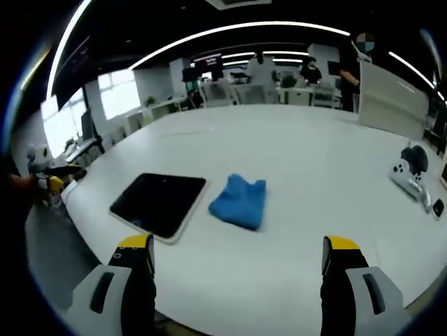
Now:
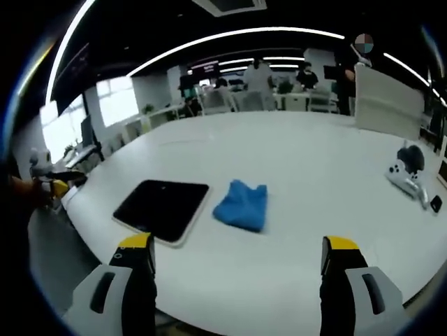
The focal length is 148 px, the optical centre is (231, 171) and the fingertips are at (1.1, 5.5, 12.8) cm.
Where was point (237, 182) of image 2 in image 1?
[236, 176]
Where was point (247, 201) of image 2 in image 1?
[244, 197]
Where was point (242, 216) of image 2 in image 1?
[239, 212]
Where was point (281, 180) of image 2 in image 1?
[279, 176]
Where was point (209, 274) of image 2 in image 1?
[203, 272]
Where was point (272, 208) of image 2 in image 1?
[270, 204]
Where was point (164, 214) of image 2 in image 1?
[160, 209]
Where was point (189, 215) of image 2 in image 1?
[185, 211]
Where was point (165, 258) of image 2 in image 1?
[159, 254]
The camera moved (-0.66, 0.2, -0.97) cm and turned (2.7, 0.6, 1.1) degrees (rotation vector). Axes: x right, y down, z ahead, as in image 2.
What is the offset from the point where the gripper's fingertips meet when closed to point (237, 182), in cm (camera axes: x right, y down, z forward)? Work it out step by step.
Same point in image 1: (236, 176)
Lens distortion: small
With the camera's turn undone = (236, 176) rotated by (-2.7, -0.6, -1.1) degrees = (235, 183)
Parallax in x = 235 - 237 = -2 px, too small to triangulate
Estimated depth ≈ 29.6 cm
Right of the camera = (x - centre x) · depth / focal length = (237 - 231) · 29.6 / 148 = 1.2 cm
Down from the camera = (y - centre y) · depth / focal length = (182 - 171) · 29.6 / 148 = 2.2 cm
From the fingertips = (right, down, depth) - fingertips = (1.2, 2.2, 29.6) - (1.1, 5.5, 12.8) = (0.1, -3.3, 16.8) cm
Between the fingers? no
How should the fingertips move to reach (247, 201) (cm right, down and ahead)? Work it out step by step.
Same point in image 1: (244, 197)
Lens distortion: small
With the camera's turn undone = (244, 197) rotated by (-2.7, -0.6, -1.1) degrees = (243, 204)
Parallax in x = 243 - 247 = -4 px, too small to triangulate
Estimated depth ≈ 25.5 cm
Right of the camera = (x - centre x) · depth / focal length = (247 - 231) · 25.5 / 148 = 2.8 cm
Down from the camera = (y - centre y) · depth / focal length = (201 - 171) · 25.5 / 148 = 5.2 cm
From the fingertips = (right, down, depth) - fingertips = (2.8, 5.2, 25.5) - (1.1, 5.5, 12.8) = (1.7, -0.3, 12.7) cm
Between the fingers? no
